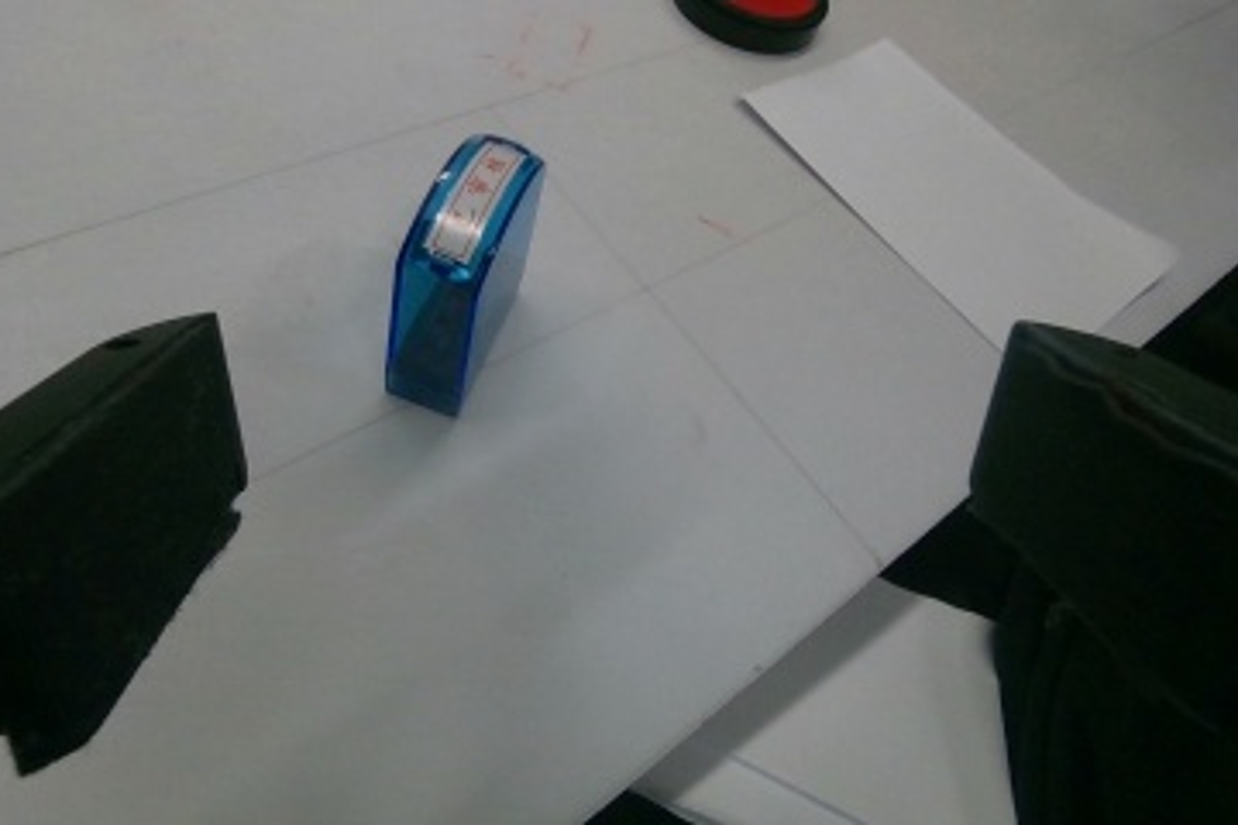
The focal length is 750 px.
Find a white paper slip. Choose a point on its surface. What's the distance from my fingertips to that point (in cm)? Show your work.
Where the fingertips would meet: at (589, 380), depth ≈ 10.8 cm
White paper slip: at (1019, 249), depth ≈ 28.5 cm
Ahead = object depth - fingertip depth = 28.5 - 10.8 = 17.7 cm
Right of the fingertips ≈ 17.3 cm
Down from the fingertips ≈ -5.8 cm
Distance = √(ahead² + right² + down²) = √(17.7² + 17.3² + (-5.8)²) = 25.4 cm
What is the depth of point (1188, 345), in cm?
29.8
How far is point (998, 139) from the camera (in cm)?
31.8
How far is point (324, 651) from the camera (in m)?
0.16
